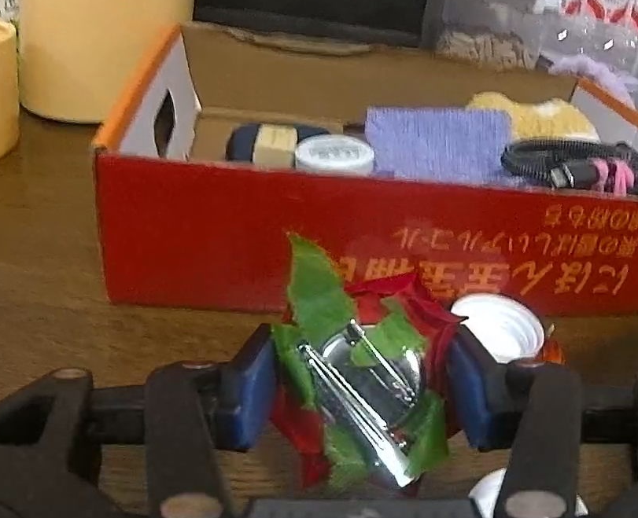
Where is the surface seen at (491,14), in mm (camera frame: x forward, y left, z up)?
(487, -156, 222)

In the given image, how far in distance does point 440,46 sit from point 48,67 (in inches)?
13.75

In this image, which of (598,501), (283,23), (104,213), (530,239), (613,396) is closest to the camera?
(613,396)

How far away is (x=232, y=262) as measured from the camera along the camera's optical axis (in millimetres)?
232

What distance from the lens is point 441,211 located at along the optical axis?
225 millimetres

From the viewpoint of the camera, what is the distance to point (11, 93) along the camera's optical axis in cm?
32.9

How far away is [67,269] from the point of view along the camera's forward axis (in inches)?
10.06

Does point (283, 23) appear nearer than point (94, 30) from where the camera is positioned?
No

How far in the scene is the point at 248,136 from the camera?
0.346 meters

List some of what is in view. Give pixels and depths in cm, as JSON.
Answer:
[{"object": "red cardboard box", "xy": [370, 251], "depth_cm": 23.3}, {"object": "white bottle cap", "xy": [499, 325], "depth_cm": 23.8}]

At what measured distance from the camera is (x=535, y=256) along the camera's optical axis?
0.245m

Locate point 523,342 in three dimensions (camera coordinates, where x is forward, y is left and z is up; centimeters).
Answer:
(23.2, -8.4, -3.6)

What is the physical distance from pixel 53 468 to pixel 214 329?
171 mm

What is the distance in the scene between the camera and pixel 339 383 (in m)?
0.133

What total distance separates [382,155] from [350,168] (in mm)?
54

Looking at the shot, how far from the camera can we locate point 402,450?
0.423 ft

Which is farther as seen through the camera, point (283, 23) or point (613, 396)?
point (283, 23)

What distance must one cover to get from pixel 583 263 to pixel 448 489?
0.424ft
